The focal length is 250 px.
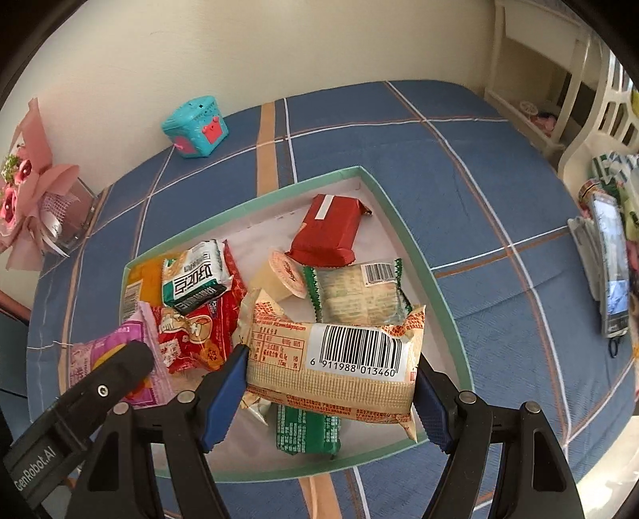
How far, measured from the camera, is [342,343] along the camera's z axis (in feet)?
0.303

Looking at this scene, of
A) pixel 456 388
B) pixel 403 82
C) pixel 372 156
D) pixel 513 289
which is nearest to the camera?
pixel 456 388

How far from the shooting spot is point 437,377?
0.084m

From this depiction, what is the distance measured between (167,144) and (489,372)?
62.1 cm

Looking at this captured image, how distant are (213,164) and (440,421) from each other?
1.247 feet

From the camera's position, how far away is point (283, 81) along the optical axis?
1.097 ft

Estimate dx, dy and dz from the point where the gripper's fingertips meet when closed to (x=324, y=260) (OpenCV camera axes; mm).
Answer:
(-1, -53, 61)

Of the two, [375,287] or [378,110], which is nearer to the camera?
[375,287]

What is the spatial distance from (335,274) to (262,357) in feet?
0.328

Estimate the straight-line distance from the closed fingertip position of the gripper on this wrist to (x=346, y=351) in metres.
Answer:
0.040

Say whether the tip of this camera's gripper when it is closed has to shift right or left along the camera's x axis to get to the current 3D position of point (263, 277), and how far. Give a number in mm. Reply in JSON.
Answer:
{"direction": "left", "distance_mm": 45}

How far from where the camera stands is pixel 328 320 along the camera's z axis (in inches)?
6.96

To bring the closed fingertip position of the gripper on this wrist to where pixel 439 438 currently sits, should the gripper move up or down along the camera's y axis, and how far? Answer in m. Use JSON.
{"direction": "down", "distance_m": 0.017}

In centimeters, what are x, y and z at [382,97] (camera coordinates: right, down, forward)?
(9.8, -30.9, 32.0)

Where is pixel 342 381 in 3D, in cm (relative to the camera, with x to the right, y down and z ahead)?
(0.7, 3.8, 8.8)

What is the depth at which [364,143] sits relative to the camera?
0.269 m

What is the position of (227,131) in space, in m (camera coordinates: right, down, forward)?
(-0.163, -0.254, 0.336)

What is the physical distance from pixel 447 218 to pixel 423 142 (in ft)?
0.408

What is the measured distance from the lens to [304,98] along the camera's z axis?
1.156ft

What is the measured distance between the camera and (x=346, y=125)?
291 mm

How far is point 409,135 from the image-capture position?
26.8 centimetres

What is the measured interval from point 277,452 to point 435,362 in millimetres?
140

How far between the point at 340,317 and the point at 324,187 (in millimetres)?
131

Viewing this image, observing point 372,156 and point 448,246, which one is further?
point 372,156

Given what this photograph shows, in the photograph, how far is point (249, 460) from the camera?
0.505ft

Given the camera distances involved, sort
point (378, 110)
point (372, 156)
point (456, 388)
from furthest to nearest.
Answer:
1. point (378, 110)
2. point (372, 156)
3. point (456, 388)

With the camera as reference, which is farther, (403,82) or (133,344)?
(403,82)
